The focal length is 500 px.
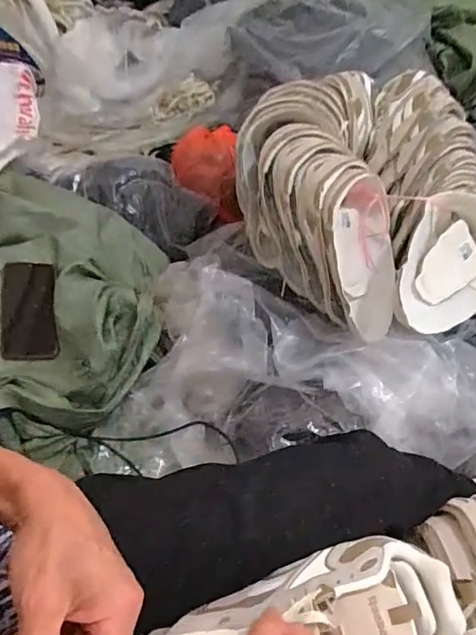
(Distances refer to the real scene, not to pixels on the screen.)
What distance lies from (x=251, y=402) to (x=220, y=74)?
942mm

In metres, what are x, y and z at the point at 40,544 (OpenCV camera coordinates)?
(-0.106, 0.124, 0.270)

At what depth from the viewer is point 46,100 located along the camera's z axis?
1370 millimetres

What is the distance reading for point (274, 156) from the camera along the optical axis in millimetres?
770

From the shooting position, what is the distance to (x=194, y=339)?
2.478 feet

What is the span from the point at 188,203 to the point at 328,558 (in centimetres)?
82.8

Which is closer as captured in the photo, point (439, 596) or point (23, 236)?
point (439, 596)

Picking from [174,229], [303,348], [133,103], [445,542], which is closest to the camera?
[445,542]

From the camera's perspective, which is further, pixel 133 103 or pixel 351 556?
pixel 133 103

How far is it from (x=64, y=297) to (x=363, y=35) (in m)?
0.85

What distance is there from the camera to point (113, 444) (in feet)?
2.49

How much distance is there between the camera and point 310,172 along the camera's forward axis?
718 millimetres

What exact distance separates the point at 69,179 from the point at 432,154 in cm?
66.8

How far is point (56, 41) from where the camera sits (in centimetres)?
131.7

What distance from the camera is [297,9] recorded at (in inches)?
47.21

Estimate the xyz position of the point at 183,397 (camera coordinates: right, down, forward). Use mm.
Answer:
(-81, 128, 776)

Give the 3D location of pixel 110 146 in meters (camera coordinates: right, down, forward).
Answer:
(-0.290, -0.387, 1.308)

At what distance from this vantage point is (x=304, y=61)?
1.18 metres

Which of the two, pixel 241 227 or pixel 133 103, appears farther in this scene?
pixel 133 103

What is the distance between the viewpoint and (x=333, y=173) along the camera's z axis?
70.1 centimetres

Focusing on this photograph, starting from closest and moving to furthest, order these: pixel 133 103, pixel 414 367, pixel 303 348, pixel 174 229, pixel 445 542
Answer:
pixel 445 542 → pixel 414 367 → pixel 303 348 → pixel 174 229 → pixel 133 103

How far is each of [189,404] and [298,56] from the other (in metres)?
0.83

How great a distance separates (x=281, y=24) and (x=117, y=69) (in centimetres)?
39.6
